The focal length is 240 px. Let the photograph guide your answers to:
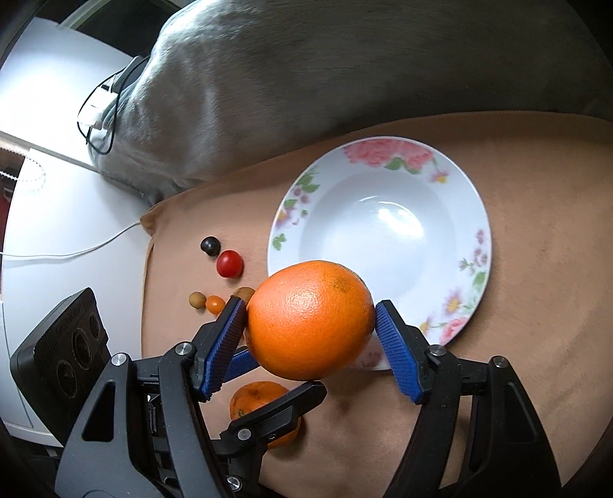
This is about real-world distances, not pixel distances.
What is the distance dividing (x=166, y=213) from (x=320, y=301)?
1.495ft

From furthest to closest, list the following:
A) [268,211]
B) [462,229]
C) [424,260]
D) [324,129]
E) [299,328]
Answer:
[268,211], [324,129], [424,260], [462,229], [299,328]

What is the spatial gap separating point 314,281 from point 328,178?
125 millimetres

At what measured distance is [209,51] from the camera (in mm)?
114

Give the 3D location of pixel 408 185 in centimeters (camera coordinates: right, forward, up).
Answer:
(7.9, 17.1, 4.4)

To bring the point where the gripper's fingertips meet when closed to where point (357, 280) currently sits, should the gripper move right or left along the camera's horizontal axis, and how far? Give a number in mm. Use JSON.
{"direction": "right", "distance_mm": 23}

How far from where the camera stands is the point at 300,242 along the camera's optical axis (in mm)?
215

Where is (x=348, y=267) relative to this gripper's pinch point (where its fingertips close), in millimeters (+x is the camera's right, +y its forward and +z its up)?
(33, 67, 15)

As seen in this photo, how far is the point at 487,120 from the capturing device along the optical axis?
138 millimetres

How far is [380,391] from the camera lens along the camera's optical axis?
0.158m

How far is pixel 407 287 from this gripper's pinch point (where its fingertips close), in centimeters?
8.1

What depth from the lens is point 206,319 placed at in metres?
0.299

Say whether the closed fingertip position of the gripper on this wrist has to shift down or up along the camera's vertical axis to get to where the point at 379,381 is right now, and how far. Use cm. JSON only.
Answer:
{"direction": "down", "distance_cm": 7.7}

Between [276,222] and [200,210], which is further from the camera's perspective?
[200,210]

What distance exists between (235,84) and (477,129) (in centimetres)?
19.8

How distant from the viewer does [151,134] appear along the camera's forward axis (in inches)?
8.16

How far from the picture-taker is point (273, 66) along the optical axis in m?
0.129

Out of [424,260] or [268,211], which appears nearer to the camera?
[424,260]

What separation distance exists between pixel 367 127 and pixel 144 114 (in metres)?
0.232

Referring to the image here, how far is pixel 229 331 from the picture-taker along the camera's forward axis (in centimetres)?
9.1

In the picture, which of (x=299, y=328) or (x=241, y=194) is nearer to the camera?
(x=299, y=328)

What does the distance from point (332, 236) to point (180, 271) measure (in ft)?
0.953

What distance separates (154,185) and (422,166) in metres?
0.465

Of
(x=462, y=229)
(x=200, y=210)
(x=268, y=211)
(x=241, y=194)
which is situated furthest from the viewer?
(x=200, y=210)

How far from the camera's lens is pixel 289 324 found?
97mm

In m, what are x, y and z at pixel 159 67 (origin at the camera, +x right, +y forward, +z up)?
(-0.127, 0.129, 0.148)

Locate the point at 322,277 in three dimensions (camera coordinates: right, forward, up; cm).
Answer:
(0.6, 10.8, -1.6)
